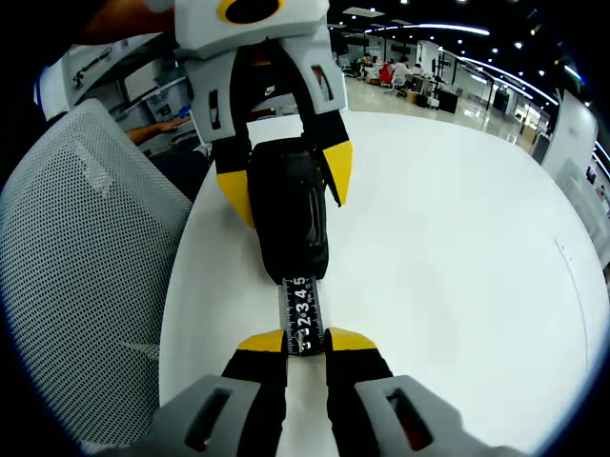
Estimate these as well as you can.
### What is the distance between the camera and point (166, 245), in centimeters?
19.0 centimeters

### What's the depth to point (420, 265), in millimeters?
151 millimeters

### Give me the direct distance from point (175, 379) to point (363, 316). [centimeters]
15.0 centimeters

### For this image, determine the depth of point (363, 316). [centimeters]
12.9 centimeters

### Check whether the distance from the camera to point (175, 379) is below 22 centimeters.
yes

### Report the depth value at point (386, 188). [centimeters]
21.5 centimeters

